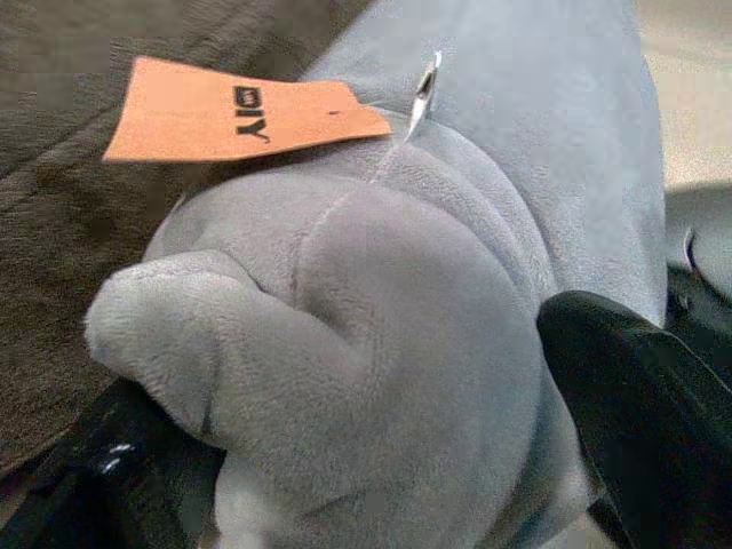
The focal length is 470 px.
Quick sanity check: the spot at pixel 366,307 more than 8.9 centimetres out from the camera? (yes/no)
no
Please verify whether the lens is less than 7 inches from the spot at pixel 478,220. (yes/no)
yes
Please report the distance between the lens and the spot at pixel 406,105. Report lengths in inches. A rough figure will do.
Estimated at 5 inches.
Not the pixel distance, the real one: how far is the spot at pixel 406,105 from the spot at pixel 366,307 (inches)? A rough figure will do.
Around 3 inches, point to point.
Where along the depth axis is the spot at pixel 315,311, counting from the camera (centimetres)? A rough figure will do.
Roughly 7 centimetres.
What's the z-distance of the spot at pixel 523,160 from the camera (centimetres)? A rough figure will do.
I'd say 12 centimetres.
